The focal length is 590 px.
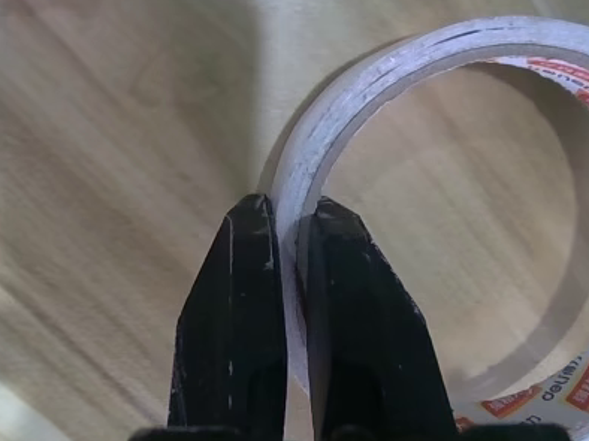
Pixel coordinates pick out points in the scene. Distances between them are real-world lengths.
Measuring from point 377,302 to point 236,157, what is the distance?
1.50 inches

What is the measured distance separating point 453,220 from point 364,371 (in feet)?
0.180

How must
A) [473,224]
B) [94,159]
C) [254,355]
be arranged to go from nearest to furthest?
[254,355] → [94,159] → [473,224]

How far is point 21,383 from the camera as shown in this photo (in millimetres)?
109

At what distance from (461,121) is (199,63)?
54 millimetres

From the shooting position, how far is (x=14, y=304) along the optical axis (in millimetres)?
105

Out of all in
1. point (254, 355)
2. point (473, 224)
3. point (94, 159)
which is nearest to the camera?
point (254, 355)

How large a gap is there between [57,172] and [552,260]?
0.348ft

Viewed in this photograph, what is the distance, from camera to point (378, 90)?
108 millimetres

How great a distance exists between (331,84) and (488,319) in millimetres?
64

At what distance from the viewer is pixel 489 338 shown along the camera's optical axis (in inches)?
5.38

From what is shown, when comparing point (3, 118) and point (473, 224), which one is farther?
point (473, 224)

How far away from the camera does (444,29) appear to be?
109mm

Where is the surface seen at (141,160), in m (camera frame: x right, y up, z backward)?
(-0.028, 0.011, -0.105)

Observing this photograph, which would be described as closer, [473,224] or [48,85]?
[48,85]

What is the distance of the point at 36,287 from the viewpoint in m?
0.105

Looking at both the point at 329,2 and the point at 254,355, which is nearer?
the point at 254,355

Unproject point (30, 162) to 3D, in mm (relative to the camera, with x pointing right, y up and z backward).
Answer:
(-47, 10, -100)

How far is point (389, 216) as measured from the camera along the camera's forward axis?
0.123 m

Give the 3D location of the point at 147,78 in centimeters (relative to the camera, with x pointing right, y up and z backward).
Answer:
(-2.6, 2.5, -10.2)

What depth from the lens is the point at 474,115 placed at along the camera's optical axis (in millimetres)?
122

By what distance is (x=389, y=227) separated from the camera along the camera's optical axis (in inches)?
4.87

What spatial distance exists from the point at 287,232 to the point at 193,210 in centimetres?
1.8
